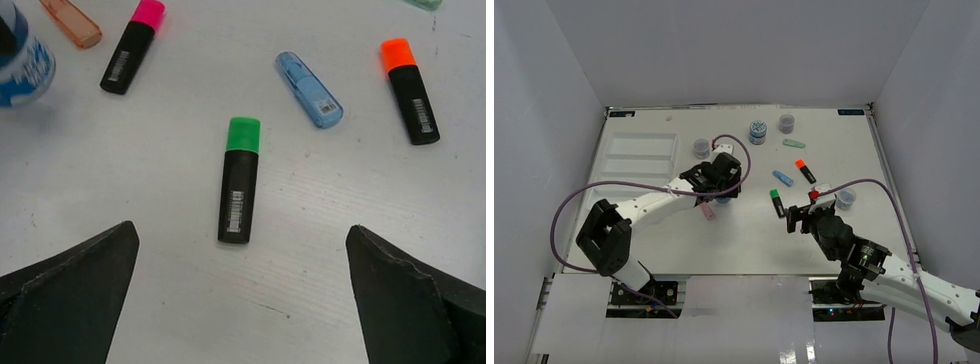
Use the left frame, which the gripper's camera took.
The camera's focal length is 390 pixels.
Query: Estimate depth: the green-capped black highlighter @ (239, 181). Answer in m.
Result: The z-distance from the camera to the green-capped black highlighter @ (239, 181) is 0.306 metres.
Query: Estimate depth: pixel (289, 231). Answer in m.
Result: The z-distance from the camera to pixel (289, 231) is 0.302 metres.
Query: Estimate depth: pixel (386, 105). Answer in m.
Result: The z-distance from the camera to pixel (386, 105) is 0.347 metres.
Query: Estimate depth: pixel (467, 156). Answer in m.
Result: The z-distance from the camera to pixel (467, 156) is 0.323 metres.
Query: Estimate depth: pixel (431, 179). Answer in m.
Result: The z-distance from the camera to pixel (431, 179) is 0.316 metres.
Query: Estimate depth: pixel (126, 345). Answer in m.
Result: The z-distance from the camera to pixel (126, 345) is 0.272 metres.
